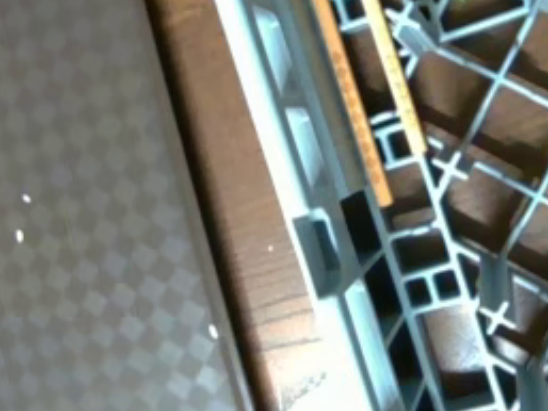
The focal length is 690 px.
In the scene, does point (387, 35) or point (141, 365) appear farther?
point (141, 365)

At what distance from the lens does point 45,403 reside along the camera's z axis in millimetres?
402

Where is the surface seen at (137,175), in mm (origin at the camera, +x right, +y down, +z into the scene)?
(-70, -16, 367)

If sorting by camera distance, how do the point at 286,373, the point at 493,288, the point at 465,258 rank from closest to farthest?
the point at 493,288 < the point at 465,258 < the point at 286,373

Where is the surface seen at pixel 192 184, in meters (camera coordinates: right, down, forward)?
(-0.040, -0.011, 0.359)

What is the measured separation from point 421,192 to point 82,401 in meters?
0.219

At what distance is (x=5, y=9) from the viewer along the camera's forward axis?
379 millimetres

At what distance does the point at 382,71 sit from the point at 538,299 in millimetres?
127

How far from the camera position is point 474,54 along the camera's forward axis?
0.989 feet

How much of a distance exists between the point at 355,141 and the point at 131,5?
14.1 cm

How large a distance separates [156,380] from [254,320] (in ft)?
0.212

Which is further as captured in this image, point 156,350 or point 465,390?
point 156,350

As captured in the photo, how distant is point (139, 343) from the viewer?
379 millimetres

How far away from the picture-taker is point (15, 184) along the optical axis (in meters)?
0.390

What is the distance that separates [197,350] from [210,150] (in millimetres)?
104

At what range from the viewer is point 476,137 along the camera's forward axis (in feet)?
1.018

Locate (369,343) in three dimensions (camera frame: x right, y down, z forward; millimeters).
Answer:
(36, 51, 261)

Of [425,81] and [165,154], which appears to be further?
[165,154]

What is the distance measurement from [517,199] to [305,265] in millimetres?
123

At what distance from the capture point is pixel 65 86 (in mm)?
374

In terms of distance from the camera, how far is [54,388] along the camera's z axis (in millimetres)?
399

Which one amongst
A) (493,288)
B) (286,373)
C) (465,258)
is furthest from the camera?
(286,373)

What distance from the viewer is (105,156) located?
37.1 centimetres
